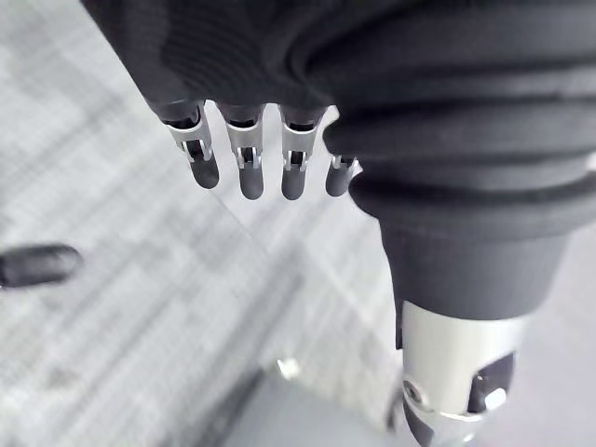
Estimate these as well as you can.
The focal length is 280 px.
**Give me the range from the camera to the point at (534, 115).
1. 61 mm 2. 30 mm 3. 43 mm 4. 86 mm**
1

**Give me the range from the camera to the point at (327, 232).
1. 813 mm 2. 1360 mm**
1

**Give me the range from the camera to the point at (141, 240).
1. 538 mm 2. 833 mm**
1

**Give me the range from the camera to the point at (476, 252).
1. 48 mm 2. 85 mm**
2

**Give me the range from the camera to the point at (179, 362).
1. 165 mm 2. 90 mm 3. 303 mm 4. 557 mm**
4

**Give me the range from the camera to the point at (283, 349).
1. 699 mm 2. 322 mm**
1

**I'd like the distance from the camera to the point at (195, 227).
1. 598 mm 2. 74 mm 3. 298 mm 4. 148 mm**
1

